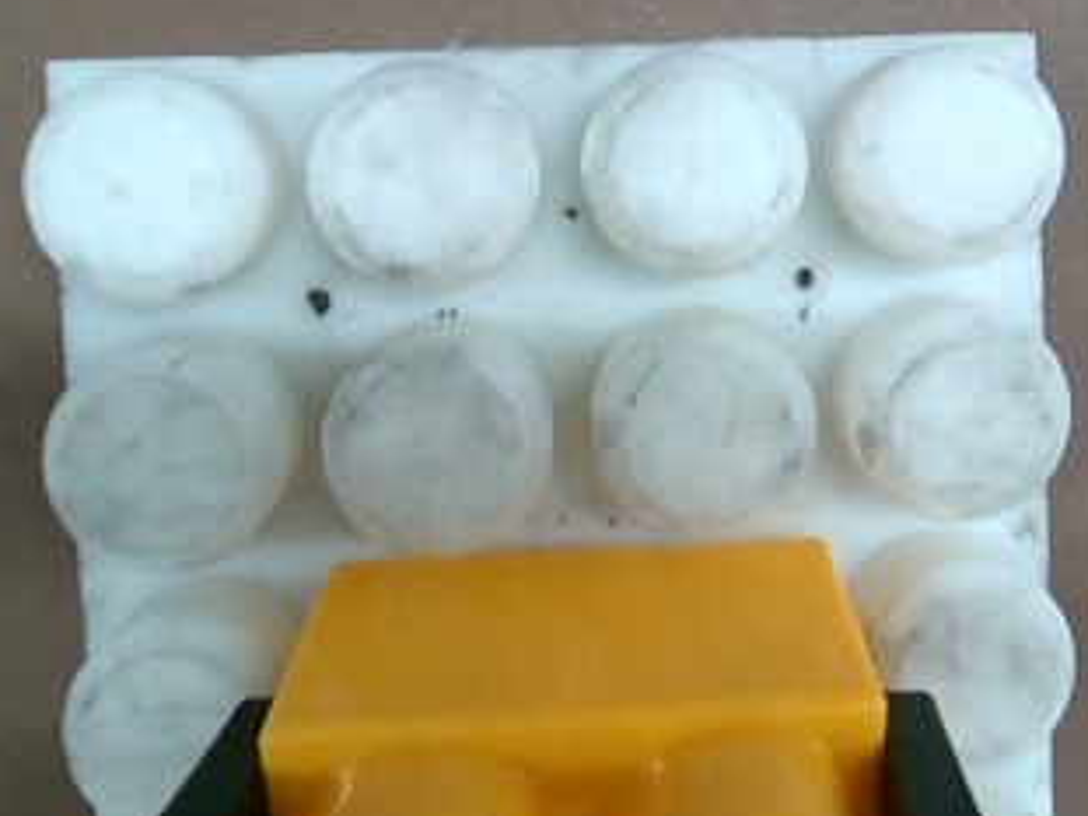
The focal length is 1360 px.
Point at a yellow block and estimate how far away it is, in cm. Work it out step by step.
Location: (544, 765)
Edges: (276, 806), (874, 799)
Apparent size = sqrt((874 - 276)^2 + (806 - 799)^2) = 598 px
Real size ≈ 5.9 cm
Depth = focal length * real size / apparent size = 1360 * 5.9 / 598 = 13.4 cm
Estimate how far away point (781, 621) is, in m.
0.15
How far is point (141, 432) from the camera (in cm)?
14.9
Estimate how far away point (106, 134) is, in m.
0.14
